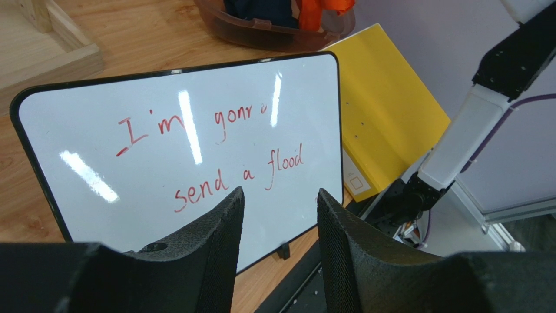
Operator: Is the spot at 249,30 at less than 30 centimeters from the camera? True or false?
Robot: False.
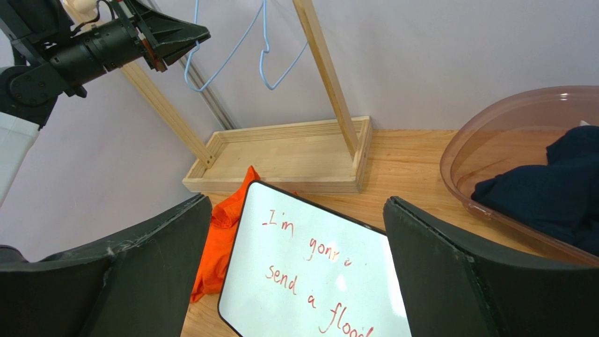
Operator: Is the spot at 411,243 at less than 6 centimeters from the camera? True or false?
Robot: False.
